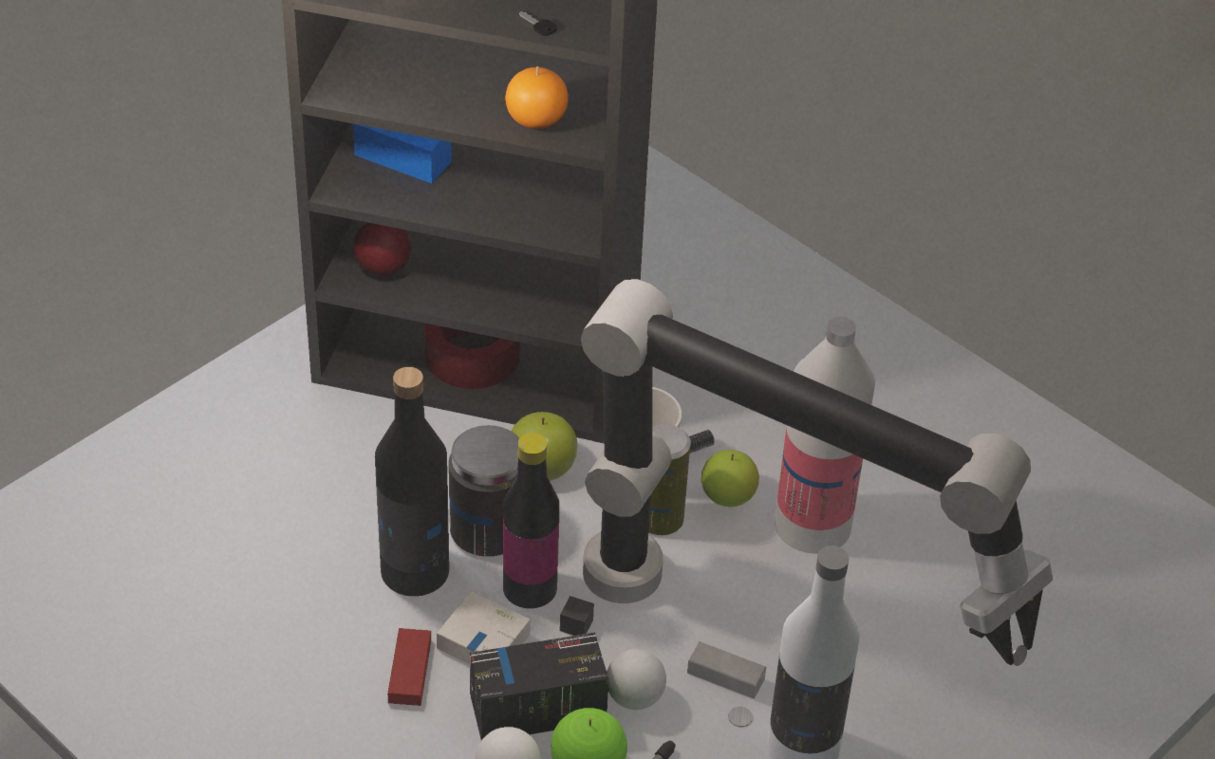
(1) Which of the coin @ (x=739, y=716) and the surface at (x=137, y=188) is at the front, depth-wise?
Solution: the coin @ (x=739, y=716)
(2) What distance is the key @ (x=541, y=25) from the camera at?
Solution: 2.36 m
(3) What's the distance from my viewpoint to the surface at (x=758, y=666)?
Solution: 2.47 m
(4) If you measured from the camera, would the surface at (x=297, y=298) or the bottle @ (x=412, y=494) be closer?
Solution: the bottle @ (x=412, y=494)
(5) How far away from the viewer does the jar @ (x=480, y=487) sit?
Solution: 2.51 m
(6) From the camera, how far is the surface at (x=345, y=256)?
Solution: 2.72 m
